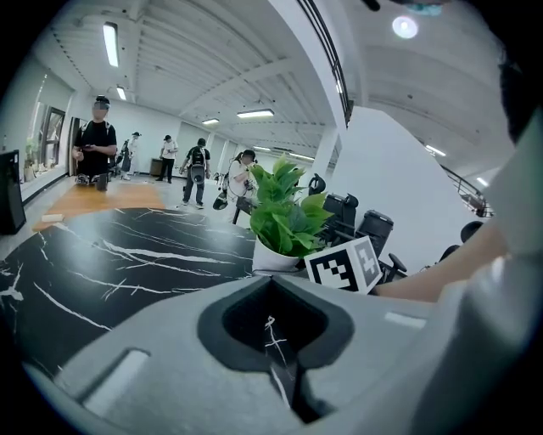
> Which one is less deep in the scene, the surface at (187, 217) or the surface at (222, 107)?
The surface at (187, 217)
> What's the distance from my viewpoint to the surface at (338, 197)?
7.7 ft
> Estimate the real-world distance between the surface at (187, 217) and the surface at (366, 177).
11.8 ft
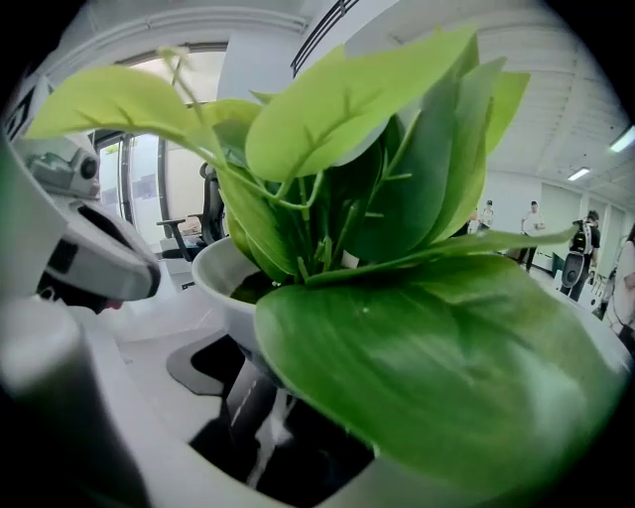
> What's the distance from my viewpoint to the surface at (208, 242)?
3.4 ft
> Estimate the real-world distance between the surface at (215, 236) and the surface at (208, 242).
0.3 ft
